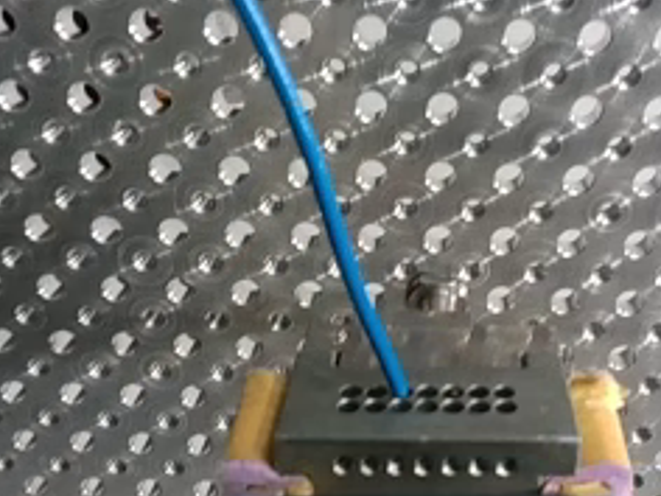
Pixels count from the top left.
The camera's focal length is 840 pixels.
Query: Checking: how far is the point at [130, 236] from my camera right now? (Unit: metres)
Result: 0.262 metres.
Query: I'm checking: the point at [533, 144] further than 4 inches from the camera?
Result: Yes.
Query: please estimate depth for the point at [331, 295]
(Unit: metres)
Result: 0.262 metres.
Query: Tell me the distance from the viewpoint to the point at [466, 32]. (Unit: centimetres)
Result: 22.3 centimetres.
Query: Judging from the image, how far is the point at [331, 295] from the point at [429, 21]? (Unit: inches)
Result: 3.5 inches.
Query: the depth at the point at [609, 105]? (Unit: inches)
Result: 8.9 inches.
